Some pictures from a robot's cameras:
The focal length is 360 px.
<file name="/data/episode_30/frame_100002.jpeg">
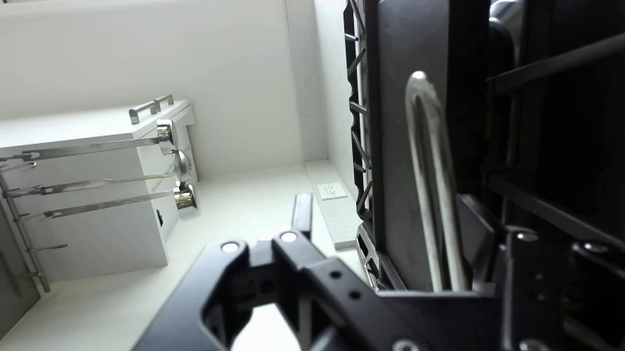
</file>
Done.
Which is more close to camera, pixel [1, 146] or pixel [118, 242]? pixel [1, 146]
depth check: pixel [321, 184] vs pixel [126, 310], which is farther pixel [321, 184]
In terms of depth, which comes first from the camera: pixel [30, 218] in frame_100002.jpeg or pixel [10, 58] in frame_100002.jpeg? pixel [30, 218] in frame_100002.jpeg
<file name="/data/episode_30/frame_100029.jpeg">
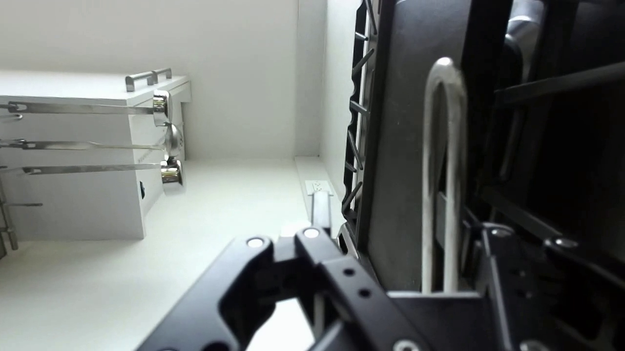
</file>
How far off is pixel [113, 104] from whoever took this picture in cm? 70.1
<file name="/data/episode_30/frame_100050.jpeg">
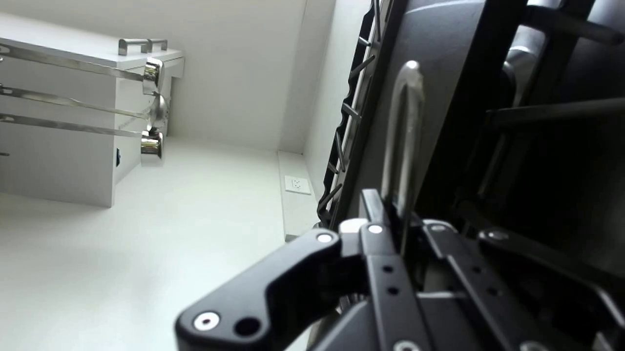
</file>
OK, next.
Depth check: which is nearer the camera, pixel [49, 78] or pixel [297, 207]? pixel [49, 78]
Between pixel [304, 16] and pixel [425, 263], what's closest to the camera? pixel [425, 263]
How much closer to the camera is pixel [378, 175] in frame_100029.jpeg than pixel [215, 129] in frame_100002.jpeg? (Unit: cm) 93.7
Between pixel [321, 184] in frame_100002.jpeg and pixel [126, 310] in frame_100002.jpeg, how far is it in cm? 69.6
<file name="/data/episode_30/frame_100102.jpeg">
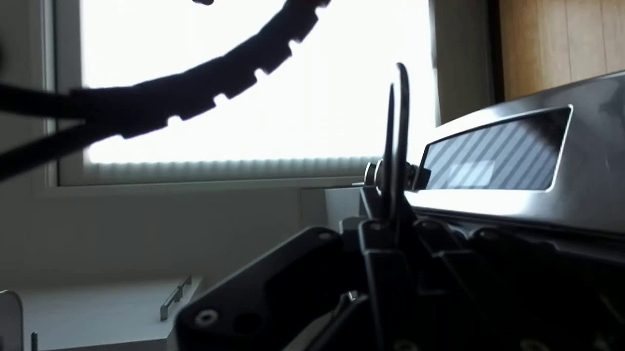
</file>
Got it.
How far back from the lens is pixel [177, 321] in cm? 8.5
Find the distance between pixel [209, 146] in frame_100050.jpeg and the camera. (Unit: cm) 139.0
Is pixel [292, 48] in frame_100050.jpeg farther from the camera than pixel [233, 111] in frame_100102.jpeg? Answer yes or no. no
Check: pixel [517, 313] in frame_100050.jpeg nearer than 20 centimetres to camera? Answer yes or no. yes
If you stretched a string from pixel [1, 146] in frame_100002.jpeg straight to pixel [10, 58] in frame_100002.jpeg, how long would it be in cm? 84.4
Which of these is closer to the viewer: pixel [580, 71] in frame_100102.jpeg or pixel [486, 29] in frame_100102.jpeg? pixel [580, 71] in frame_100102.jpeg
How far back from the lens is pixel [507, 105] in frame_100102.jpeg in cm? 44.7
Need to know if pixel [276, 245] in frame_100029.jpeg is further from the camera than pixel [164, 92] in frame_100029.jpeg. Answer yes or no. no
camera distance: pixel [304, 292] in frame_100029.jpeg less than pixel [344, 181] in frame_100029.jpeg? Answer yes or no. yes
